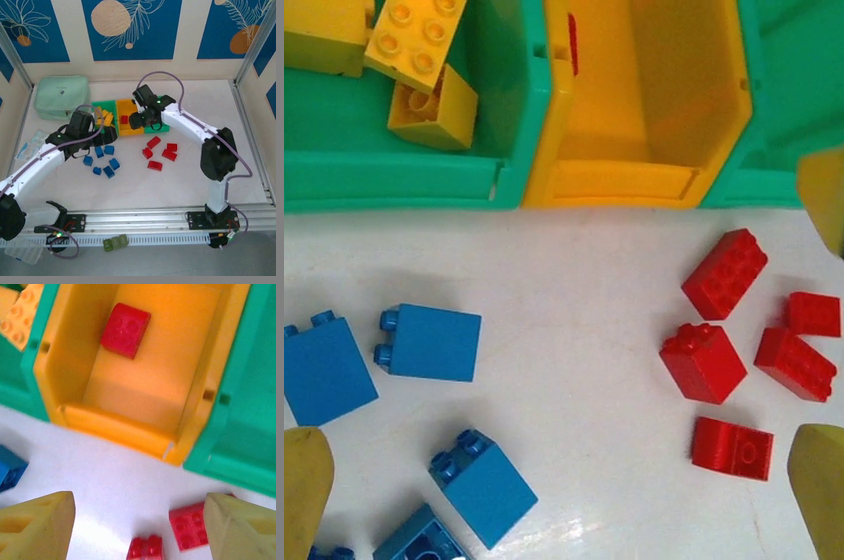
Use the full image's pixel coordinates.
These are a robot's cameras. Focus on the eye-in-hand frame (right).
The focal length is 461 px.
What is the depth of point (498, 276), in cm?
25.8
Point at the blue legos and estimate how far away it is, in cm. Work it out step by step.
Pixel: (430, 343)
Endpoints: (391, 337), (476, 349)
Apparent span = √((476 − 391)² + (349 − 337)²) = 86 px
Actual span ≈ 3.9 cm
Distance from the camera = focal length × actual span / apparent span = 461 × 3.9 / 86 = 20.9 cm
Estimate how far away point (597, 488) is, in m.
0.27
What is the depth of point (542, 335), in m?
0.27
